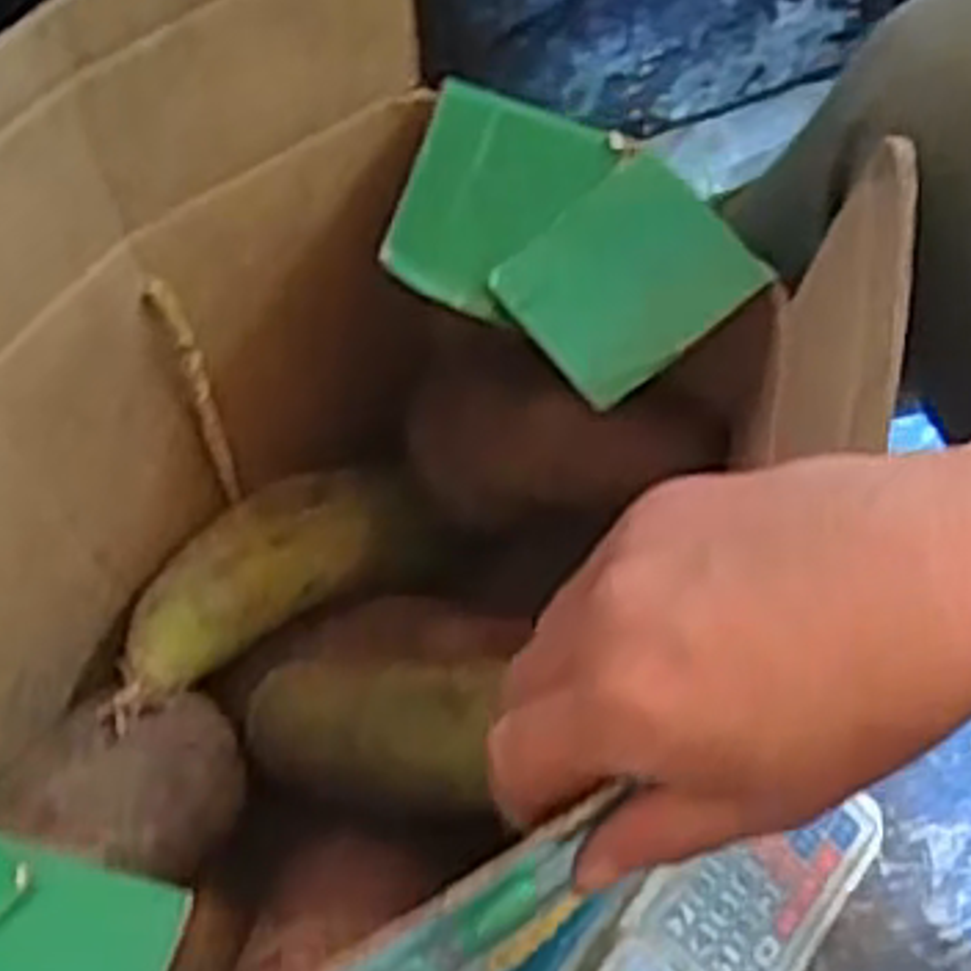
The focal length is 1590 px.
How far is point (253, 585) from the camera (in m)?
0.61
